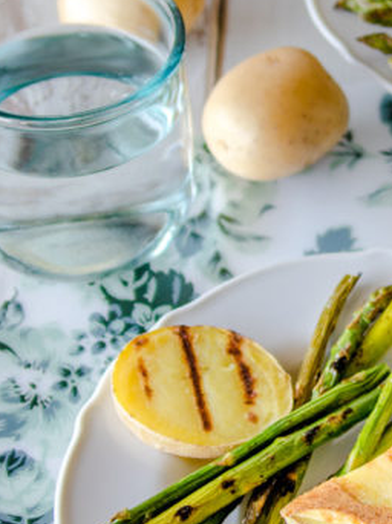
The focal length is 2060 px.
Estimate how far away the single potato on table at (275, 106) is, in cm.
77.9
